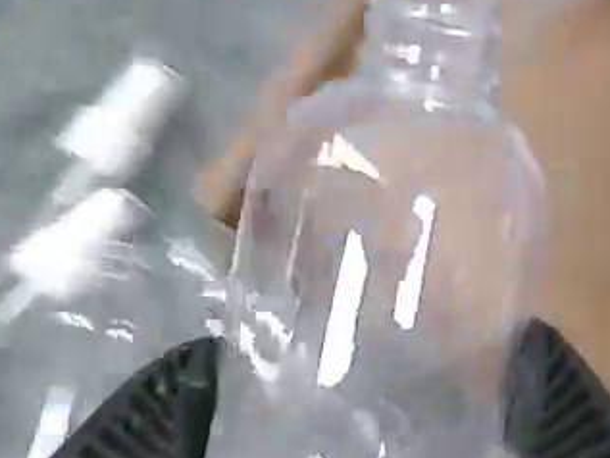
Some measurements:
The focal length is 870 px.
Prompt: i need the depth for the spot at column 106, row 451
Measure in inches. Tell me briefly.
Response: Depth: 4.1 inches.

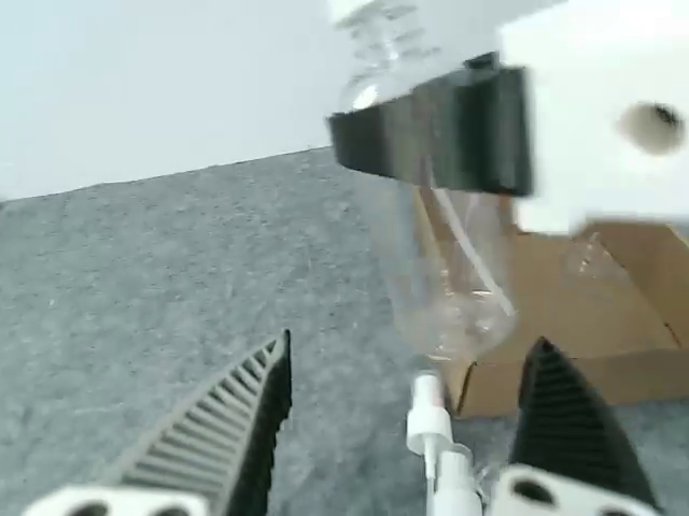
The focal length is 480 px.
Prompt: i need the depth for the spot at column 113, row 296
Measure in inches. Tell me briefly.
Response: Depth: 13.8 inches.

